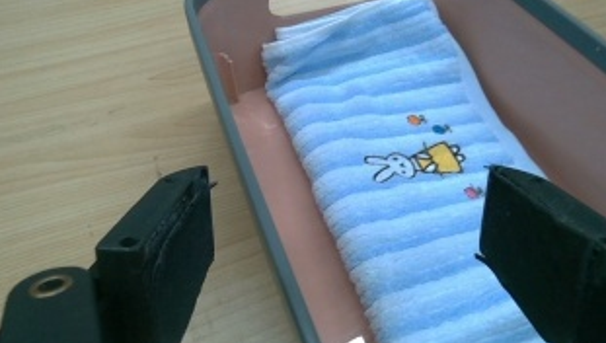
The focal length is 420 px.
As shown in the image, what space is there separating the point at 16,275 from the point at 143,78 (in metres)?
0.162

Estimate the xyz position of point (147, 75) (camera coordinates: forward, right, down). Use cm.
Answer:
(32.5, -12.0, -7.4)

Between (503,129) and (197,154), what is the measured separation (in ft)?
0.643

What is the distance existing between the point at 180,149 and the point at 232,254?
0.285ft

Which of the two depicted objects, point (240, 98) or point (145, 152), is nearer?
point (145, 152)

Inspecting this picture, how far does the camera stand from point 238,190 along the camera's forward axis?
25.9 centimetres

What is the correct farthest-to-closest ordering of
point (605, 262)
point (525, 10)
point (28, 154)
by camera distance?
1. point (28, 154)
2. point (525, 10)
3. point (605, 262)

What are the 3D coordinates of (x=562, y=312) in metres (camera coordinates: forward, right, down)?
(0.076, 0.047, 0.026)

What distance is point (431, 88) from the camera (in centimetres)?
28.2

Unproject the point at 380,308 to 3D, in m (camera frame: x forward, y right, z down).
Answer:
(0.189, 0.035, 0.061)

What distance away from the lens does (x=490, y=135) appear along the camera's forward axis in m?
0.262

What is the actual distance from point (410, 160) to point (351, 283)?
78mm

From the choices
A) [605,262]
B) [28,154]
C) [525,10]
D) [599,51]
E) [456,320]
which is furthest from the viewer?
[28,154]

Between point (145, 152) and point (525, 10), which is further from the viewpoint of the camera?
point (145, 152)

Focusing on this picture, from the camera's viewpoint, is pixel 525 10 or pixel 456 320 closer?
pixel 456 320

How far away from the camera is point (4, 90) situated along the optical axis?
31.2cm

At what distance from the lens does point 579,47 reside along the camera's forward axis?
0.220 metres

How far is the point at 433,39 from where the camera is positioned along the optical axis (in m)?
0.289

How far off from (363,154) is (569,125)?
11.6 centimetres

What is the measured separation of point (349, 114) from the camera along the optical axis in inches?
10.44

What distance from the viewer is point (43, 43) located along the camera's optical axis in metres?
0.348

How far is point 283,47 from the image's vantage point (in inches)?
10.95

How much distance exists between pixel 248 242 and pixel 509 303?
5.29 inches
